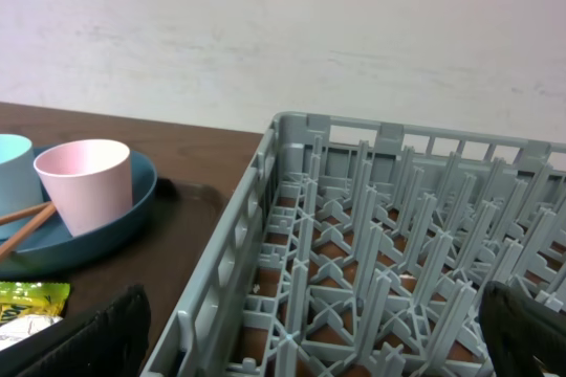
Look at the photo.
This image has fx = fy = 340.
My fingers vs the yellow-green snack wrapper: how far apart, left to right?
22.7 centimetres left
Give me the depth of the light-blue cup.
29.8 centimetres
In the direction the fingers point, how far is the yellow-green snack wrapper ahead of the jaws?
12.4 centimetres
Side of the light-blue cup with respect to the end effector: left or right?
left
